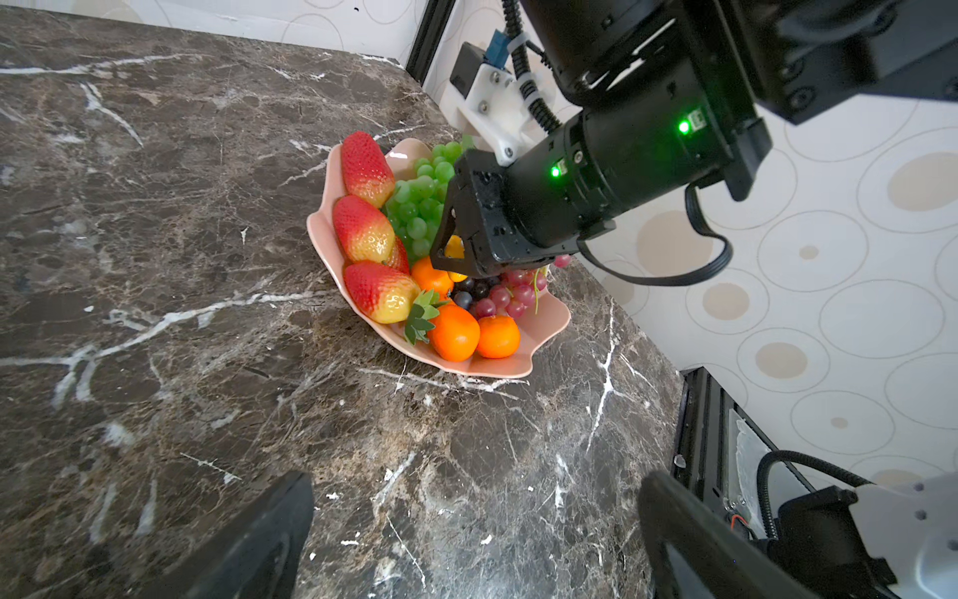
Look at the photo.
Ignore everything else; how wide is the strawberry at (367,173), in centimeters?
3.8

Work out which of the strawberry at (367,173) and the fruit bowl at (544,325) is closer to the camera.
strawberry

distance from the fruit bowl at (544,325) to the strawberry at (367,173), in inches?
7.9

